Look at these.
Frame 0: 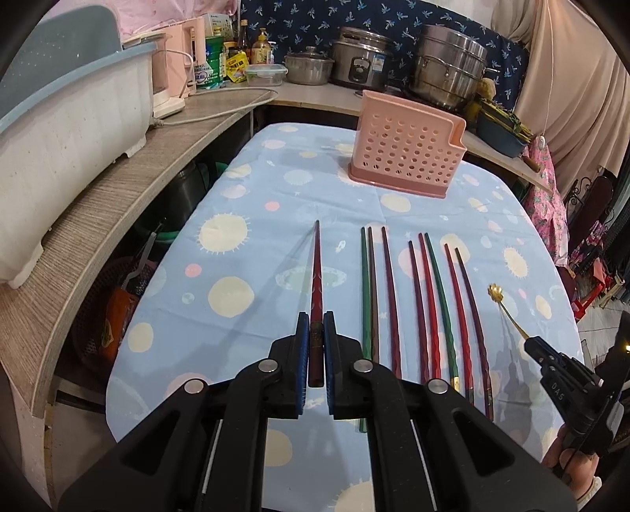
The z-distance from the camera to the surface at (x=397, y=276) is 10.7 inches.
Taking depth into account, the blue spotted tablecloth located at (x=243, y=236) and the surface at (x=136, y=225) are 15.9 inches apart.
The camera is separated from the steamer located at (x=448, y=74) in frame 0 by 22.0 inches.
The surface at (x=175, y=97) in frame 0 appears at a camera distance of 17.6 inches.
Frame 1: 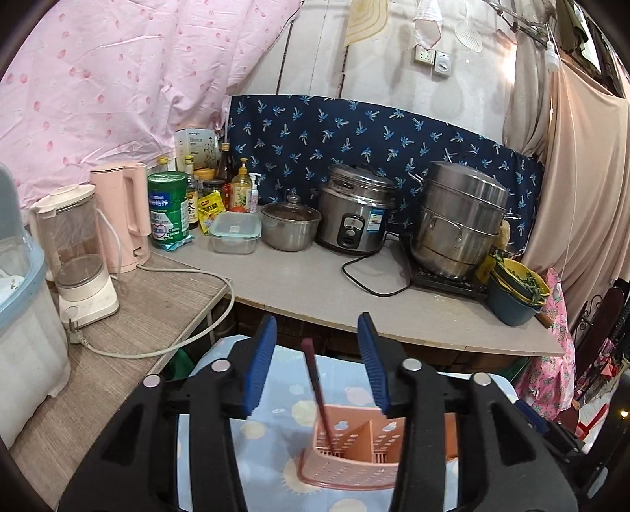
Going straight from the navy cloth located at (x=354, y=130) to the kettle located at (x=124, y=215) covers 32.6 inches.
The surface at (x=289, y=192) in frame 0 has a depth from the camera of 13.8 inches.
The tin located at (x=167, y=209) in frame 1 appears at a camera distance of 21.8 inches.
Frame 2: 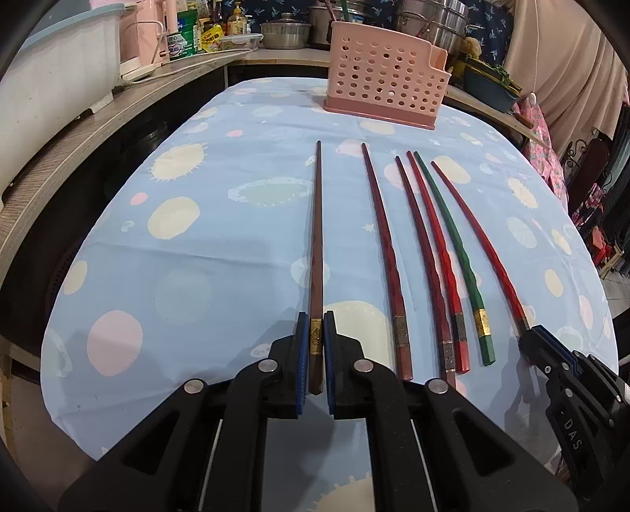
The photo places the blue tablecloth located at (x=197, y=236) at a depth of 6.4 inches.
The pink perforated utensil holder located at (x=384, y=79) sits 10.6 inches from the camera.
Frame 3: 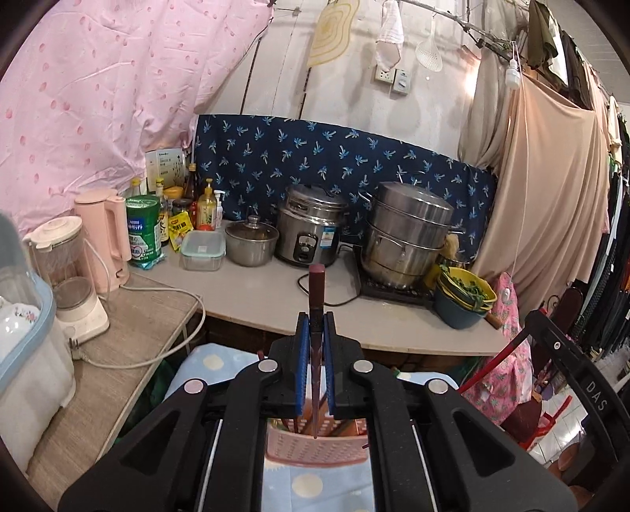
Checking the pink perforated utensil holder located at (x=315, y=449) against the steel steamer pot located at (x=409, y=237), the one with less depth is the pink perforated utensil holder.
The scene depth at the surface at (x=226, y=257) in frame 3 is 32.6 inches.
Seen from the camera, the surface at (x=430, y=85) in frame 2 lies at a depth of 10.6 inches.
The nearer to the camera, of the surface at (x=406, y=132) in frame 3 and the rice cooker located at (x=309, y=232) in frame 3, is the rice cooker located at (x=309, y=232) in frame 3.
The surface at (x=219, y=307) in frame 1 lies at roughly 19.1 inches from the camera.
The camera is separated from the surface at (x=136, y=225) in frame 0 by 18.7 inches.
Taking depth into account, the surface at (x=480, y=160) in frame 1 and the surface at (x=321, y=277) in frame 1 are 32.7 inches apart.
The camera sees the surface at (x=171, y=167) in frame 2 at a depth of 8.3 inches.
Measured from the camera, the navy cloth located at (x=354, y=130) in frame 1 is 33.5 inches away.
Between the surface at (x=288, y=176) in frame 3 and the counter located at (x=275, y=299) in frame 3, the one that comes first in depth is the counter located at (x=275, y=299) in frame 3.
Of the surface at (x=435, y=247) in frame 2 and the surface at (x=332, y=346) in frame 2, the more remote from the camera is the surface at (x=435, y=247) in frame 2.
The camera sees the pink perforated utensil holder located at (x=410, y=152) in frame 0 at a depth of 13.2 inches.
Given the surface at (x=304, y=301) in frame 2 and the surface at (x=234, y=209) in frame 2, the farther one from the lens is the surface at (x=234, y=209) in frame 2.
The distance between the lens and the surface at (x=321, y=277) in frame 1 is 25.2 inches.
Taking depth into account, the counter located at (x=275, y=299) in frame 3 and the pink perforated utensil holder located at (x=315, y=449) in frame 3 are 18.0 inches apart.
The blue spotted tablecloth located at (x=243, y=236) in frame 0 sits 11.2 inches from the camera.
